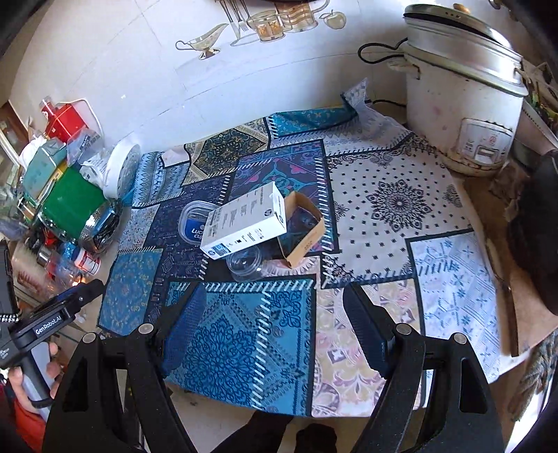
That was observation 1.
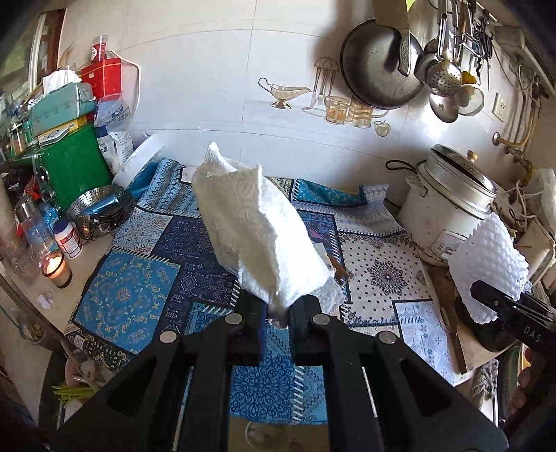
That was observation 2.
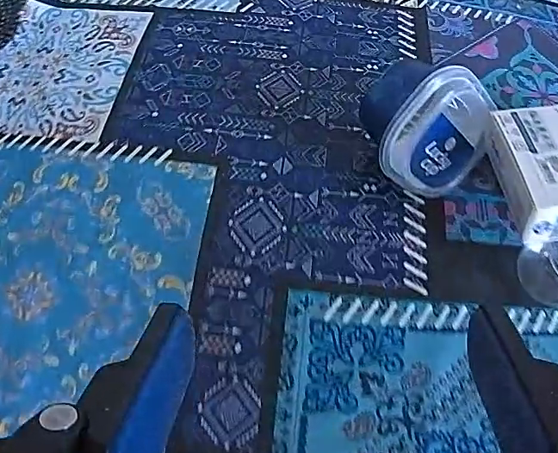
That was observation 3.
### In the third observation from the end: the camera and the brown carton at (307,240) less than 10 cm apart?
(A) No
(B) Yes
(A)

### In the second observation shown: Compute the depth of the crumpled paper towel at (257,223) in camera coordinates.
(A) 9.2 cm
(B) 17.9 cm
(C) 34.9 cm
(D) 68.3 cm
(A)

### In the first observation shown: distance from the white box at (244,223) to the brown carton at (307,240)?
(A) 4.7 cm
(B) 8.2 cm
(B)

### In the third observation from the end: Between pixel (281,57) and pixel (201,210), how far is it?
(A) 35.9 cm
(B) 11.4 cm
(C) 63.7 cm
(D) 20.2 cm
(A)

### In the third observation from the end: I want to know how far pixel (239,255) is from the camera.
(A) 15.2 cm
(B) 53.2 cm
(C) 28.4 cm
(C)

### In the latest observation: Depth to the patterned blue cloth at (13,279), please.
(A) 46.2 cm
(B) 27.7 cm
(B)

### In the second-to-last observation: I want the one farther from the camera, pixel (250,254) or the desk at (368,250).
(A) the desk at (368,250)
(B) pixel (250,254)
(A)

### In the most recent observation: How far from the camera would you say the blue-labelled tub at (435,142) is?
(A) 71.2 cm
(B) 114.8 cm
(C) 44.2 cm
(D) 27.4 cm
(D)

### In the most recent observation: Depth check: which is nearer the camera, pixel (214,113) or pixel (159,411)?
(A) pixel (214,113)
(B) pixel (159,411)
(B)

